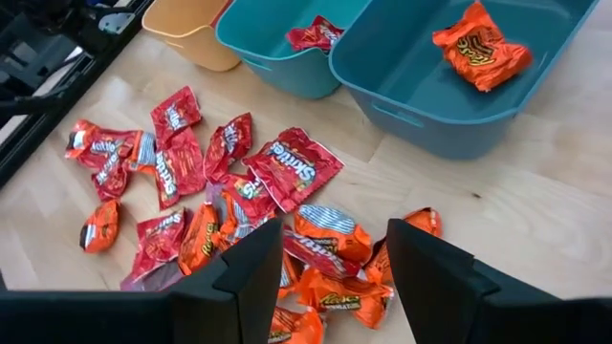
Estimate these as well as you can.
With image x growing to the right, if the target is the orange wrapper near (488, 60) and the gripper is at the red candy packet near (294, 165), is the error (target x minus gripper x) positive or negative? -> positive
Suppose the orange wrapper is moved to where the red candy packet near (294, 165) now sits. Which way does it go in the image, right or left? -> left
